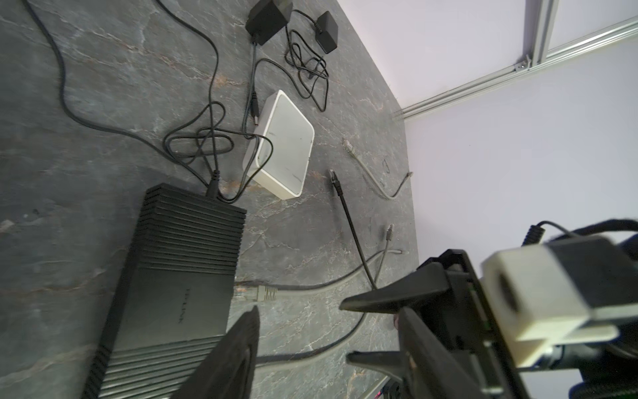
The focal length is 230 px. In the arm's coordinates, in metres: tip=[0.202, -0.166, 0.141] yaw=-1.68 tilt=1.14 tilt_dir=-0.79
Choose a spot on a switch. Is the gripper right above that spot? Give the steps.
Switch: at (180, 276)
Going straight down, the gripper lands at: (194, 307)
Offset right in the picture: about -0.012 m
Offset up in the picture: about 0.019 m
Picture right, in the arm's axes = (cos(yaw), sin(yaw)) = (cos(-1.68), sin(-1.68)) = (-0.109, -0.994)
Picture up, in the arm's axes = (-sin(yaw), cos(yaw)) = (0.994, -0.109)
Move = offset right * picture right + offset up * picture up = -0.012 * (-0.109, -0.994) + 0.019 * (0.994, -0.109) = (0.020, 0.010) m
New position = tip + move = (0.202, -0.166) + (0.020, 0.010) = (0.222, -0.156) m
Distance to move = sqrt(0.020^2 + 0.010^2) = 0.022 m
Lined up (within 0.02 m)? 0.022 >= 0.02, so no
